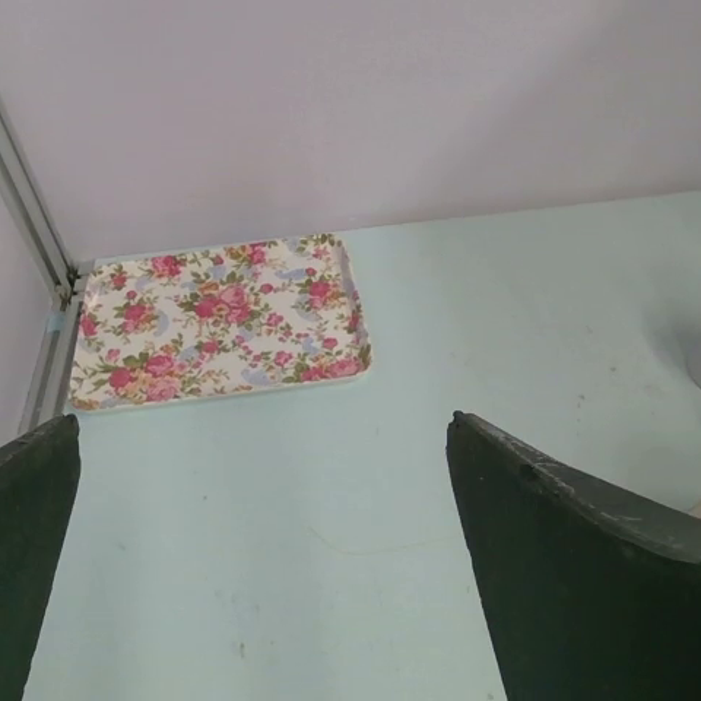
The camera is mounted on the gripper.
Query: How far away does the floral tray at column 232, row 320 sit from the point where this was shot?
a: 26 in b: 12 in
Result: a
